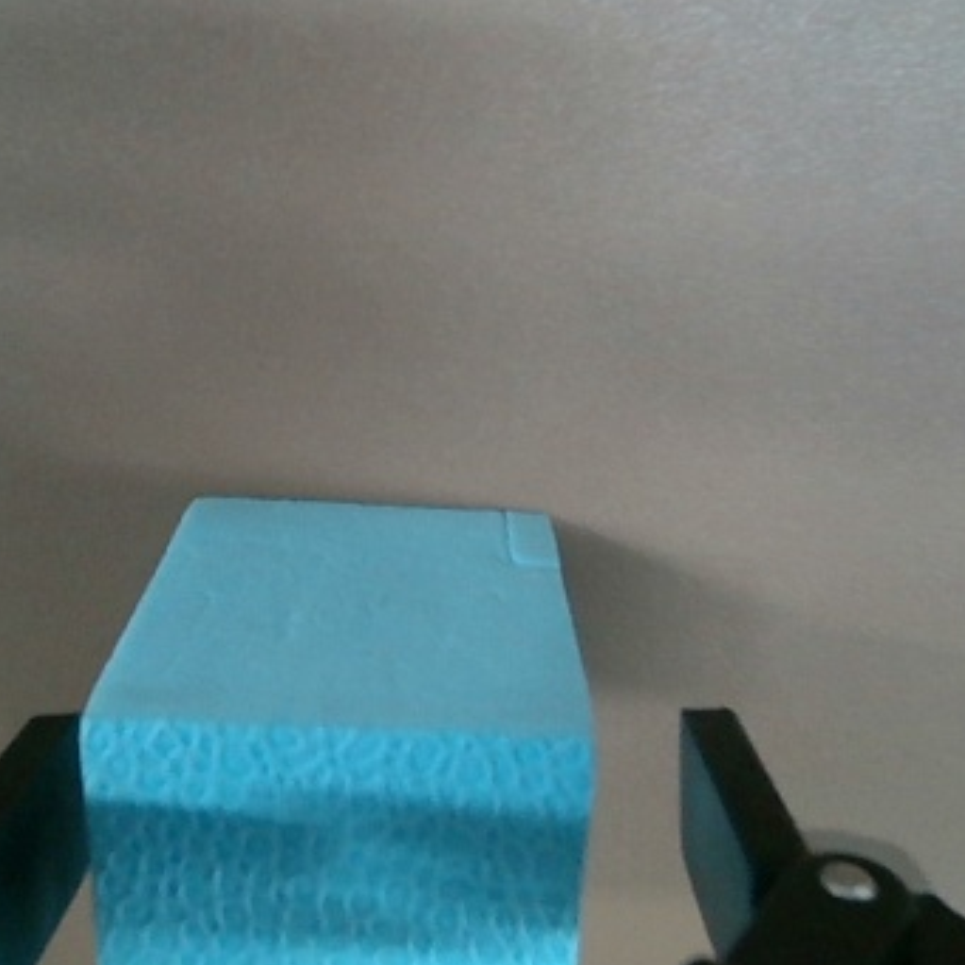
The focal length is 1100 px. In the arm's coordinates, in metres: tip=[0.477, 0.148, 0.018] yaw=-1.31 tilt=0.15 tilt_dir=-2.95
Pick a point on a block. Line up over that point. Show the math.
Block: pixel (341, 742)
Going straight down, the gripper lands at: (387, 734)
Error right in the image ≈ -0.003 m
Error up in the image ≈ 0.026 m
Image right, in the arm's axes = (cos(yaw), sin(yaw)) = (cos(-1.31), sin(-1.31)) = (0.258, -0.966)
Image up, in the arm's axes = (-sin(yaw), cos(yaw)) = (0.966, 0.258)
Move = error right × image right + error up × image up = -0.003 × (0.258, -0.966) + 0.026 × (0.966, 0.258) = (0.024, 0.010) m
Target = tip + move = (0.477, 0.148) + (0.024, 0.010) = (0.501, 0.158) m
Distance to move = √(0.024² + 0.010²) = 0.026 m
Lined up before moving (within 0.02 m)? 0.026 ≥ 0.02, so no
